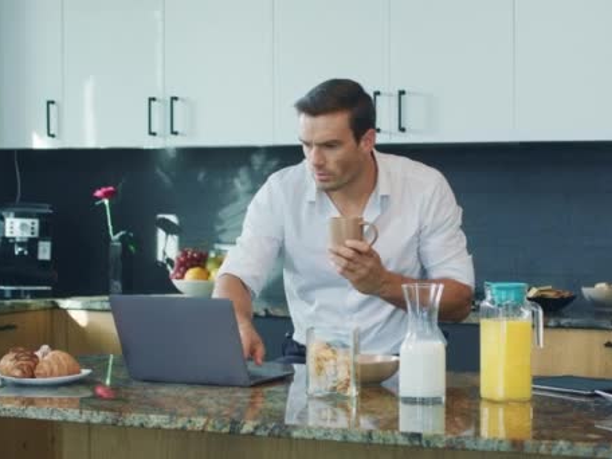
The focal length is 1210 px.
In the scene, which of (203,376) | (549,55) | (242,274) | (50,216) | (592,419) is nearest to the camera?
(592,419)

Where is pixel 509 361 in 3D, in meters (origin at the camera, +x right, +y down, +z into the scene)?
(0.36, 0.24, 2.16)

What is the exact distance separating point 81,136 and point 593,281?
2.03 m

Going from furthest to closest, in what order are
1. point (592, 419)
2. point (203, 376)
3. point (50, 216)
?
point (50, 216) > point (203, 376) > point (592, 419)

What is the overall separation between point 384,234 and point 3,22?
2419mm

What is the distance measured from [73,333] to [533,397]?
2647 millimetres

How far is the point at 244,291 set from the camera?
2999 millimetres

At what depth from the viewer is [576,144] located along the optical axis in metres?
4.34

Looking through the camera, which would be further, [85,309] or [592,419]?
[85,309]

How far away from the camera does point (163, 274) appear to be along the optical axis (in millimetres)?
5032

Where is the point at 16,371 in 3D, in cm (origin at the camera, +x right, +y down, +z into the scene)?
(-57, 28, 238)

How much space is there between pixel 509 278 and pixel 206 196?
1302 millimetres

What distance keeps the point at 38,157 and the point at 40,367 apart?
301 cm

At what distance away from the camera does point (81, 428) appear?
2451mm

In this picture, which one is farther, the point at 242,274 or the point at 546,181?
the point at 546,181

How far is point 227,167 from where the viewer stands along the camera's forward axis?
492 centimetres

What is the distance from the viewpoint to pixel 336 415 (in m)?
2.03

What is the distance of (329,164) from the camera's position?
2894 millimetres

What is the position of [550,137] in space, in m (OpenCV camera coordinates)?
(0.83, -0.31, 4.08)

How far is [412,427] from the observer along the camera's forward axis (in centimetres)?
191

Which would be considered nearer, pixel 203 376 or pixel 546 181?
pixel 203 376

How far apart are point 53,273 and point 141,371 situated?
250cm

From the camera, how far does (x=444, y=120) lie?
419cm
